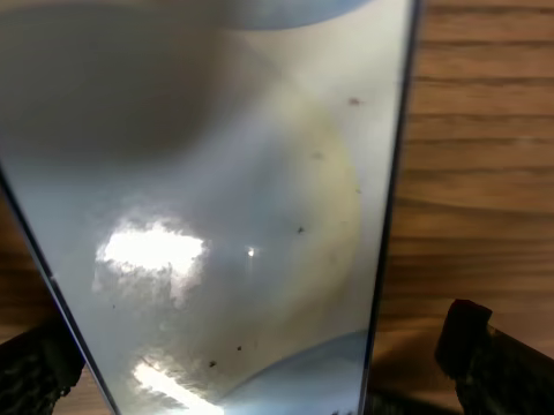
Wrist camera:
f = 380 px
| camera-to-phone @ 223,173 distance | 7.2 cm |
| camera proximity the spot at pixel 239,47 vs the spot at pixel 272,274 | The spot at pixel 239,47 |
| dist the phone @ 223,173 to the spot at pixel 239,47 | 2.3 cm |
